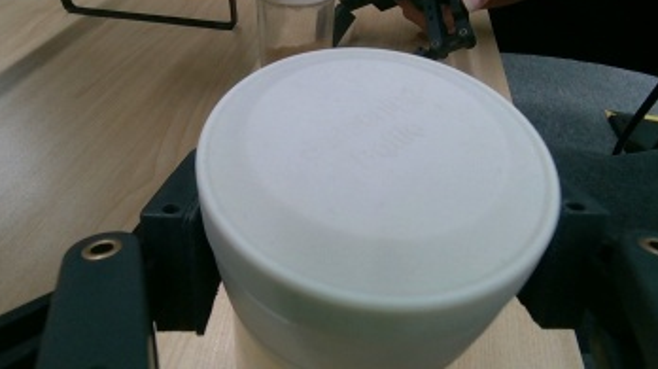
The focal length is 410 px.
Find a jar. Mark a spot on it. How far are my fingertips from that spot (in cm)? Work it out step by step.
Where the fingertips would meet: at (345, 169), depth ≈ 11.4 cm
Jar: at (377, 199), depth ≈ 6.7 cm
Ahead = object depth − fingertip depth = 6.7 − 11.4 = -4.7 cm
Right of the fingertips ≈ 0.1 cm
Down from the fingertips ≈ 0.2 cm
Total distance = √(ahead² + right² + down²) = √((-4.7)² + 0.1² + 0.2²) = 4.7 cm
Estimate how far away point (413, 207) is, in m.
0.066
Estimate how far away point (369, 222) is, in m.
0.064
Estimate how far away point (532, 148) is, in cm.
7.6
